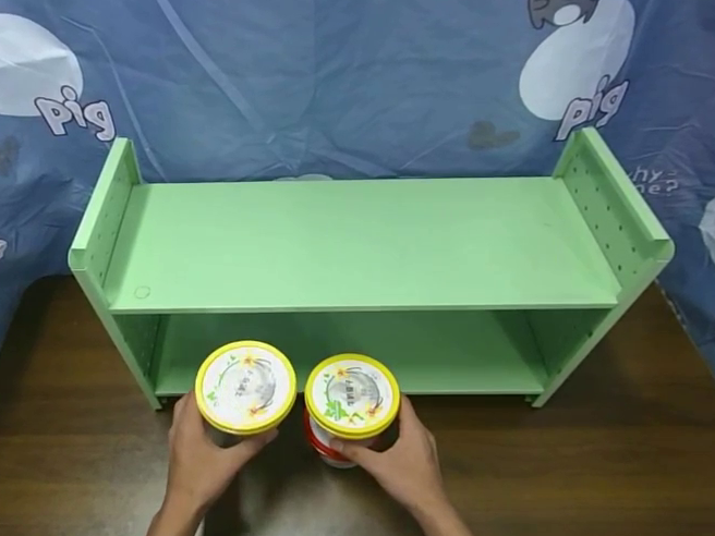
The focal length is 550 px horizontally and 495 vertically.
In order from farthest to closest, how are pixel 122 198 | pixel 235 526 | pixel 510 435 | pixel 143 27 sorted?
pixel 510 435 > pixel 235 526 > pixel 122 198 > pixel 143 27

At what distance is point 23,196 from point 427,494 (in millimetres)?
606

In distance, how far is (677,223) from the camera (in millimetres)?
835

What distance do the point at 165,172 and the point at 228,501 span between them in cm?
44.5

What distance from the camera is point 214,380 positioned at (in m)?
0.52

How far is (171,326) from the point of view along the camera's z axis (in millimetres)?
729

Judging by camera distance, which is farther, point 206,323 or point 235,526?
point 206,323

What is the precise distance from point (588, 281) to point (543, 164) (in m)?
0.20

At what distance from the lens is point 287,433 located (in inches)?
26.65

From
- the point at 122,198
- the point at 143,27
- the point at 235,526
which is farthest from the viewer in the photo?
the point at 235,526

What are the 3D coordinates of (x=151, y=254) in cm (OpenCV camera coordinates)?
(-21.3, -1.5, 54.4)

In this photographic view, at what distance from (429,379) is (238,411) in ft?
0.96

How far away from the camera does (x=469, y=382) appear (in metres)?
0.73

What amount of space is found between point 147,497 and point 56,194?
454mm

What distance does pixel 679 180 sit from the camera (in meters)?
0.79

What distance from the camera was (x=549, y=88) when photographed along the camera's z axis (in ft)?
1.93

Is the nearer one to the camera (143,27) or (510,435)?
(143,27)

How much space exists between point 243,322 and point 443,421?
0.30m

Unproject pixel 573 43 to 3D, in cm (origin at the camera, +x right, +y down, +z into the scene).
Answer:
(20.2, -23.8, 54.5)

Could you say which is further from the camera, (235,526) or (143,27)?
(235,526)

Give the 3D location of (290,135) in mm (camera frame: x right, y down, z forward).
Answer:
(-76, -164, 602)

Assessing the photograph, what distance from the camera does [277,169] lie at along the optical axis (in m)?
0.65

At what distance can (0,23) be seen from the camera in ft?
1.66
